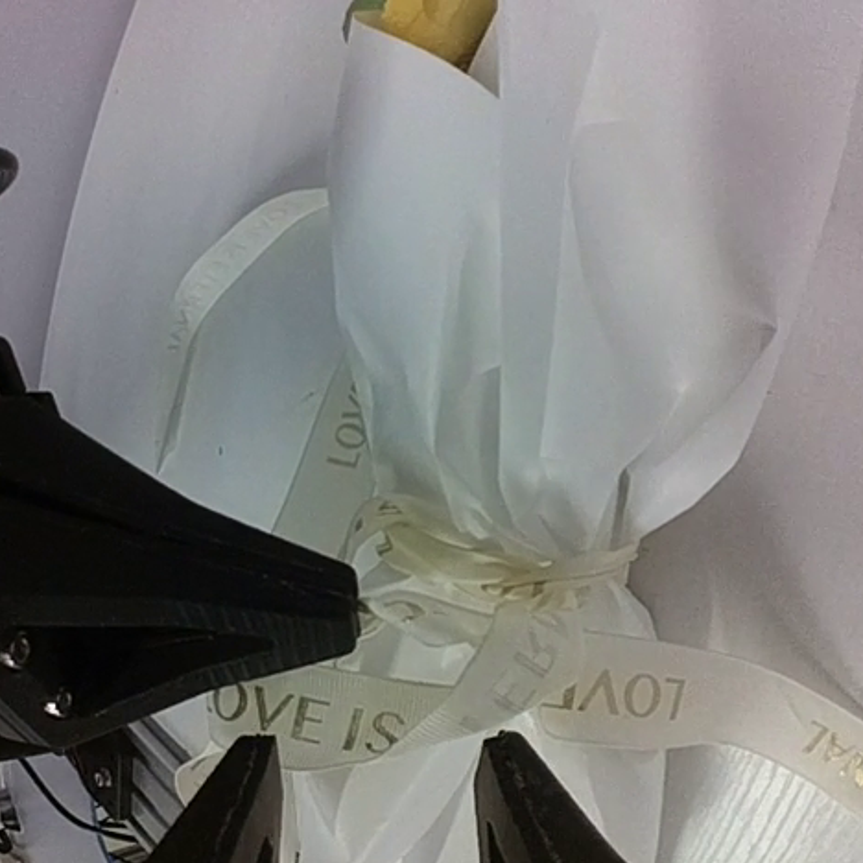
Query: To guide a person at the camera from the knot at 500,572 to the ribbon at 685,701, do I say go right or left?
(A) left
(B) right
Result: (B)
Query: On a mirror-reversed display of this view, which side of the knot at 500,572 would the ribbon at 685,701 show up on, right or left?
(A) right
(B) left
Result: (B)
